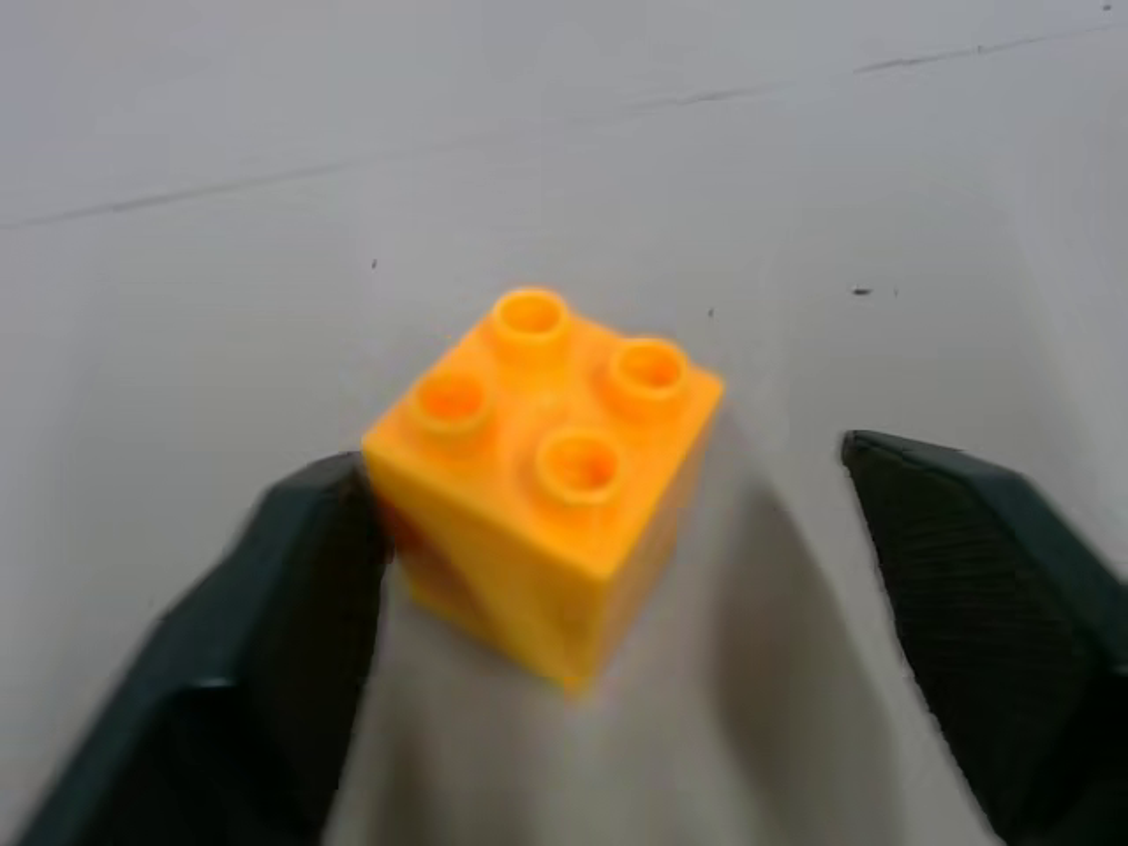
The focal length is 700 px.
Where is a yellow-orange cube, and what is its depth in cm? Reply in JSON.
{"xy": [534, 466], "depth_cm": 7.6}
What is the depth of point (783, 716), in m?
0.089
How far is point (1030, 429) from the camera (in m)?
0.114
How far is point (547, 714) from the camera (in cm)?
9.0
